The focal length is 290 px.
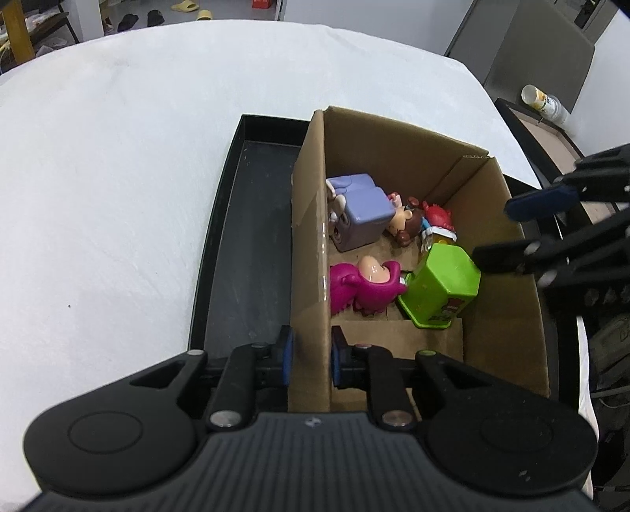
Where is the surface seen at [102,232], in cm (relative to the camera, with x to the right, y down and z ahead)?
(-18.8, -2.8, 21.6)

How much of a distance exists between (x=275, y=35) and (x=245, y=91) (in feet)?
0.729

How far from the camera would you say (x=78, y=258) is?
0.201 m

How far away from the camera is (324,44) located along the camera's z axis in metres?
0.429

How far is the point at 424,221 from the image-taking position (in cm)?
23.4

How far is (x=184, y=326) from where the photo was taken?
201 mm

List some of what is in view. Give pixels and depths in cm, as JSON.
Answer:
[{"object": "cardboard box", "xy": [508, 315], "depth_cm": 17.2}, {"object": "magenta figurine", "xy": [364, 290], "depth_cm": 18.8}]

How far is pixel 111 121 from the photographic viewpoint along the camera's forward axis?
27.1 centimetres

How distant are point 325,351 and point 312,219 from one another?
6.7cm

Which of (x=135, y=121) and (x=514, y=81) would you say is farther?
(x=514, y=81)

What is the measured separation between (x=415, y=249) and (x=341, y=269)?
0.287 feet

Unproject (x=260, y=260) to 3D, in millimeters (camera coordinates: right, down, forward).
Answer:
(-41, -2, 232)

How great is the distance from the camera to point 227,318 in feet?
0.684

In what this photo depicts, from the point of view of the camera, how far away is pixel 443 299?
182 mm

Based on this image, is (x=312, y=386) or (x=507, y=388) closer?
(x=507, y=388)

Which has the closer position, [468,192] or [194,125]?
[468,192]

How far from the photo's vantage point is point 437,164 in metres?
0.209

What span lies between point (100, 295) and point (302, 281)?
173 mm
